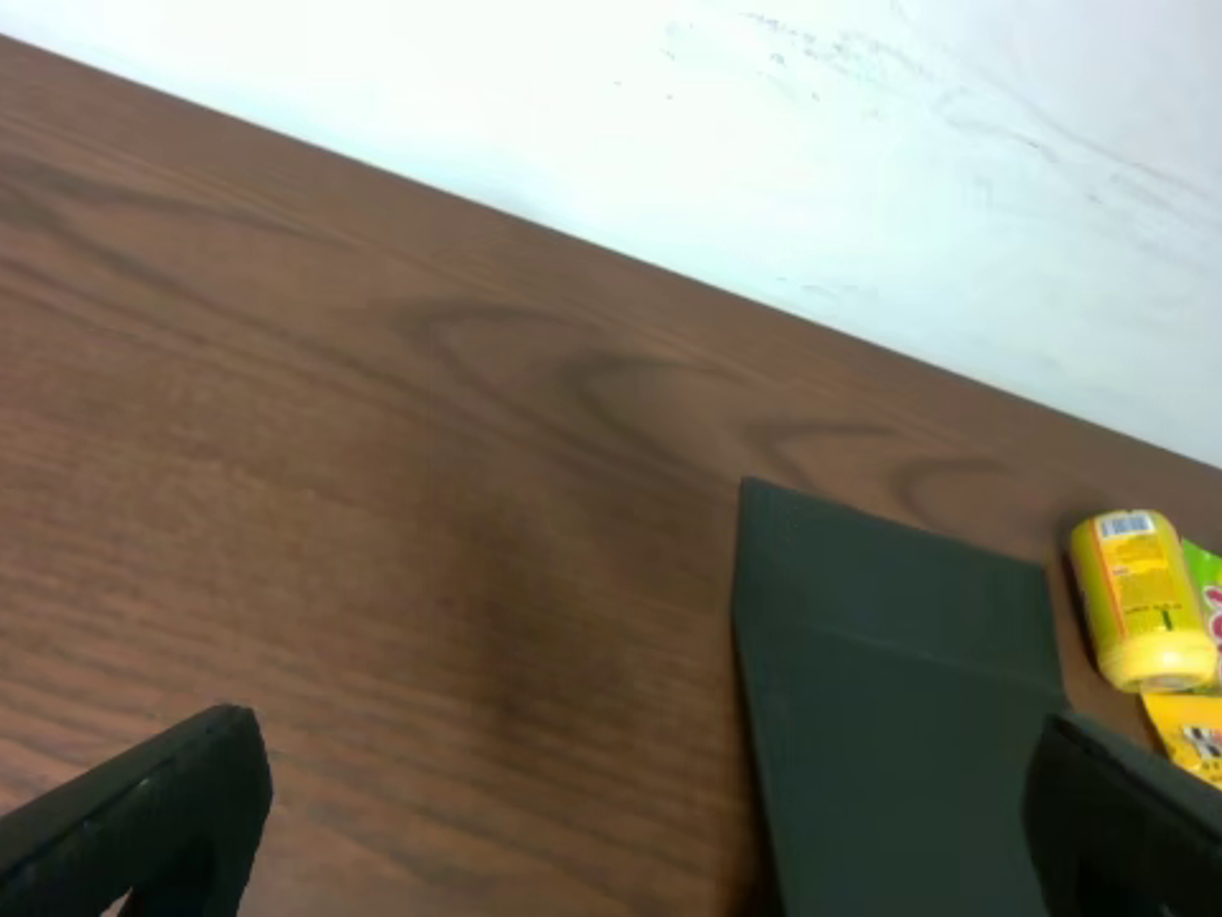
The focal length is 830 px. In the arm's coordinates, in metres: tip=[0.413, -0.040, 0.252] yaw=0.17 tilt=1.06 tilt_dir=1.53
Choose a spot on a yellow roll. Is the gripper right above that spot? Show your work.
Yellow roll: pixel (1146, 622)
Where the gripper would land: (392, 906)
Error right in the image ~ 0.368 m
Error up in the image ~ 0.141 m
Image right, in the arm's axes = (cos(yaw), sin(yaw)) = (cos(0.17), sin(0.17)) = (0.986, 0.169)
Image up, in the arm's axes = (-sin(yaw), cos(yaw)) = (-0.169, 0.986)
Move = error right * image right + error up * image up = 0.368 * (0.986, 0.169) + 0.141 * (-0.169, 0.986) = (0.339, 0.201) m
New position = tip + move = (0.413, -0.040) + (0.339, 0.201) = (0.752, 0.161) m
Distance to move = sqrt(0.339**2 + 0.201**2) = 0.394 m
Lined up (within 0.02 m)? 0.394 >= 0.02, so no
